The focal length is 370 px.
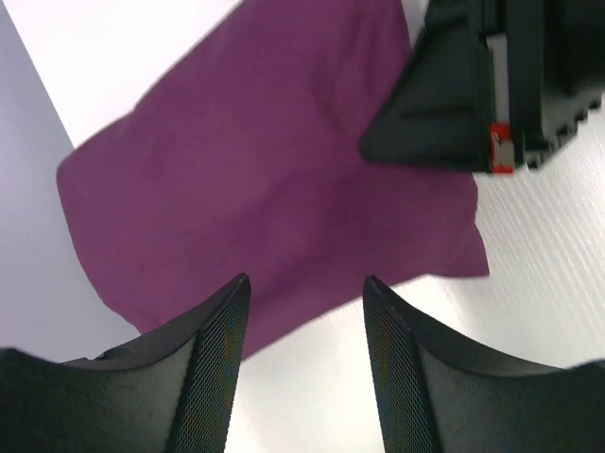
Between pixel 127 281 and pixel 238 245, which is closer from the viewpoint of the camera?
pixel 238 245

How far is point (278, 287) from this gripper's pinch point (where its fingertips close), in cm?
12.3

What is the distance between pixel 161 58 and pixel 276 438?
0.368m

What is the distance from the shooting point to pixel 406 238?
21.5 cm

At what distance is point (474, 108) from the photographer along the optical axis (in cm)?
15.1

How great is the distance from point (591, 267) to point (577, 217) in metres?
0.032

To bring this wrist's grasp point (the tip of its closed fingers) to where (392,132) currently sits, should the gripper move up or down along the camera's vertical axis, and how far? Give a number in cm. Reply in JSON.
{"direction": "up", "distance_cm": 7.1}

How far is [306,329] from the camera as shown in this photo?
0.316 m

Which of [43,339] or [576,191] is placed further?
[43,339]

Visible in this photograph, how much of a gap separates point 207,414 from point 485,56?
143 mm

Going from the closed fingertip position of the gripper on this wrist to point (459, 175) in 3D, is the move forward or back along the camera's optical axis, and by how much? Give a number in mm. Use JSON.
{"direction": "forward", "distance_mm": 50}

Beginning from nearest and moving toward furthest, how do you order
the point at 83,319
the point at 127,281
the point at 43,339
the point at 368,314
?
the point at 368,314
the point at 127,281
the point at 43,339
the point at 83,319

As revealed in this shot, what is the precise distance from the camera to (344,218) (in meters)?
0.240

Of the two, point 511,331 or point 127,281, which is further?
point 127,281

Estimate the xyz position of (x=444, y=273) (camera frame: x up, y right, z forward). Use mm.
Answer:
(-26, 81, 218)

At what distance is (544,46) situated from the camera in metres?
0.113

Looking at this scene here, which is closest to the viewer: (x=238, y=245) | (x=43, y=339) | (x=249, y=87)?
(x=249, y=87)

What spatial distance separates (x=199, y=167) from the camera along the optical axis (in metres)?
0.267

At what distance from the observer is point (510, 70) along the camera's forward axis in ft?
0.398

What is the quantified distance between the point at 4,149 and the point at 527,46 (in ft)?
1.482

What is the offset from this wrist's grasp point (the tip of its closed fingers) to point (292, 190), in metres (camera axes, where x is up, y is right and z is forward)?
(0.047, -0.010, 0.103)

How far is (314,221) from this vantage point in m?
0.249

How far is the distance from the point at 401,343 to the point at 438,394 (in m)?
0.024

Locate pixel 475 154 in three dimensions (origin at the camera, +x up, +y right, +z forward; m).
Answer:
(0.031, 0.070, 0.153)

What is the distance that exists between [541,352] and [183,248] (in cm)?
26.8

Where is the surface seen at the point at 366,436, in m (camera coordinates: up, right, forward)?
(-0.180, 0.050, 0.316)

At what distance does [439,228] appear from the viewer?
208mm
